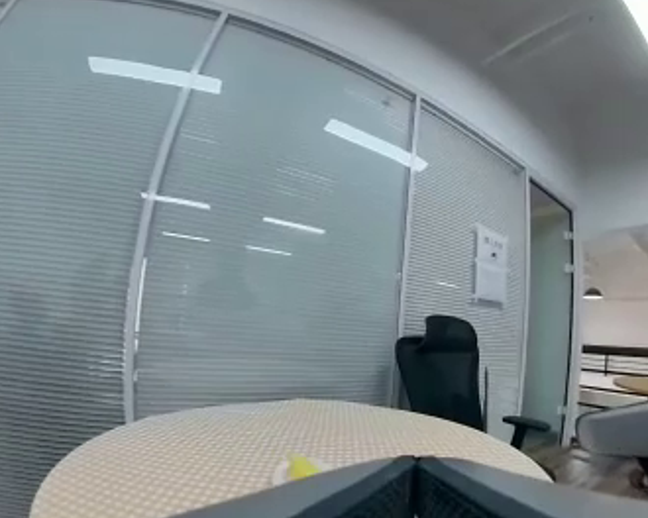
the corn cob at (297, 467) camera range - 0.45 m
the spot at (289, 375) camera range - 1.12 m
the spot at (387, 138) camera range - 1.48 m
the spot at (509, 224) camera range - 1.77 m
